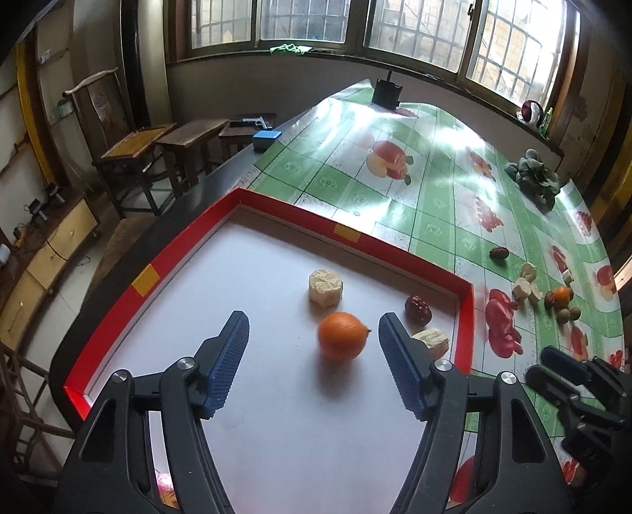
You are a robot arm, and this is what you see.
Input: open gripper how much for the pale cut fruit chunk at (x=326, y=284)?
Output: Approx. 26 millimeters.
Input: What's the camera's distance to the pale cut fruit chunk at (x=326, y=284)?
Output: Approx. 187 millimeters.
